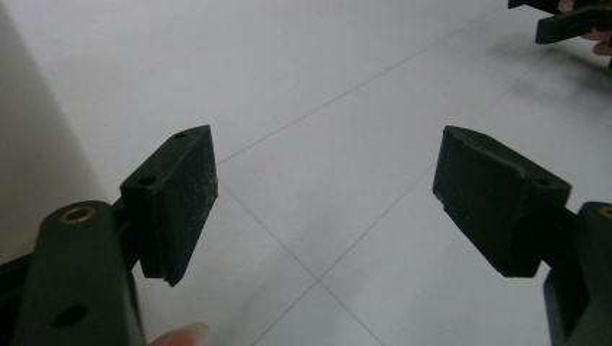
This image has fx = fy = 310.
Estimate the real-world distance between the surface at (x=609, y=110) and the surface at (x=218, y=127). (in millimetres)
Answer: Approximately 371 millimetres
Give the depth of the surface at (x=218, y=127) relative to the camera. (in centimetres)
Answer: Approximately 21.5 centimetres
